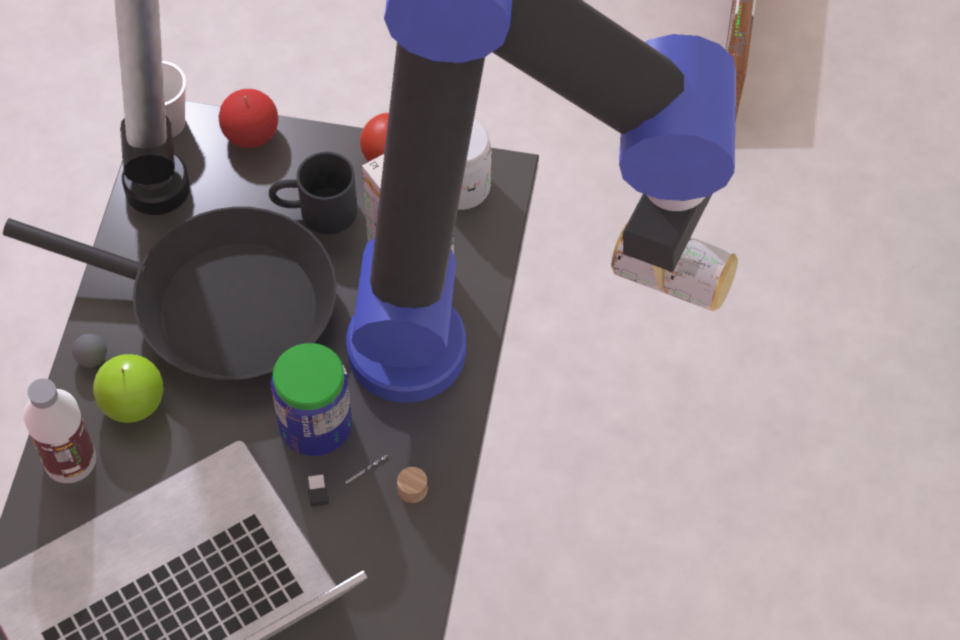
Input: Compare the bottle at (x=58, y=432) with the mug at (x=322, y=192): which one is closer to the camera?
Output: The bottle
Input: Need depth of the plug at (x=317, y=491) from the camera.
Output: 2.06 m
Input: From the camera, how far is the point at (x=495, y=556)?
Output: 3.00 m
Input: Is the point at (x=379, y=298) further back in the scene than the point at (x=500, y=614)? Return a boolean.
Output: False
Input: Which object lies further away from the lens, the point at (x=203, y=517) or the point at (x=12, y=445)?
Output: The point at (x=12, y=445)
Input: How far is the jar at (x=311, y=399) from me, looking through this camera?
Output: 1.99 m
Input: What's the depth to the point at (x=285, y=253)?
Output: 2.23 m
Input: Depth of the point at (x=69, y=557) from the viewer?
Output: 2.02 m
